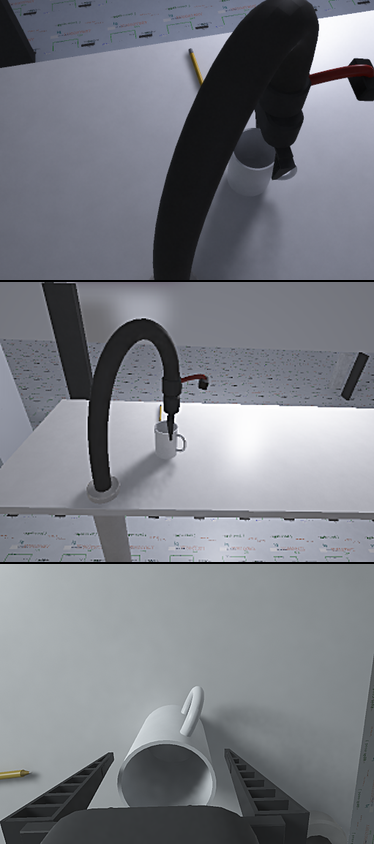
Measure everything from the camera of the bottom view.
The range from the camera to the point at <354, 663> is 25.9 cm.
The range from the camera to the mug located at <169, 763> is 28.0 cm.
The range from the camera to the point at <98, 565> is 23.1 cm.
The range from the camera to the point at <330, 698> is 26.9 cm.
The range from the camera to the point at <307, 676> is 26.2 cm.
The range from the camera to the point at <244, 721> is 27.4 cm.
